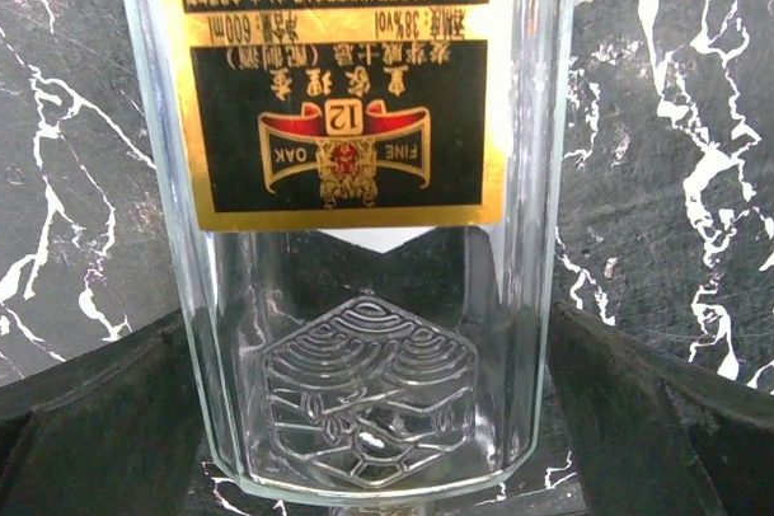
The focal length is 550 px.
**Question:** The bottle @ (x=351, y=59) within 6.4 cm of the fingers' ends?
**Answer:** No

